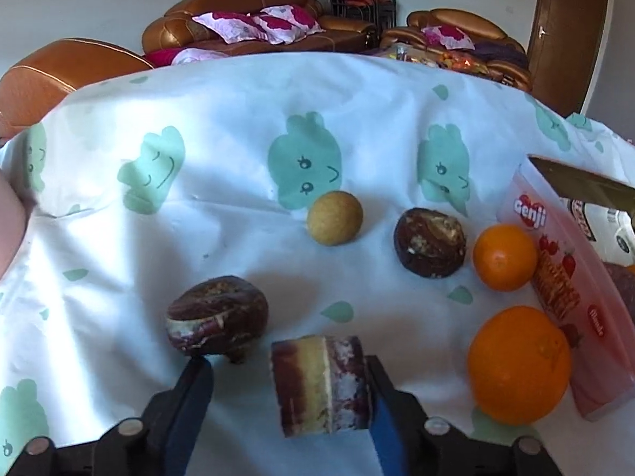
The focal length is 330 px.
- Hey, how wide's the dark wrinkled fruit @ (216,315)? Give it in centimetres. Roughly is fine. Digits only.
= 4
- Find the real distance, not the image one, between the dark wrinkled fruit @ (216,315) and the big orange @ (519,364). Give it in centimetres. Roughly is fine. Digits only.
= 11
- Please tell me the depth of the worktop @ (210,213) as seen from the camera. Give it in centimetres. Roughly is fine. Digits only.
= 17
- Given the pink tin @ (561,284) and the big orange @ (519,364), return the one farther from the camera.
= pink tin
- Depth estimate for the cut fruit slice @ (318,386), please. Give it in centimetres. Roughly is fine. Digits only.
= 10
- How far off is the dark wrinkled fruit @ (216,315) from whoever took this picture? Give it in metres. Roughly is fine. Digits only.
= 0.11
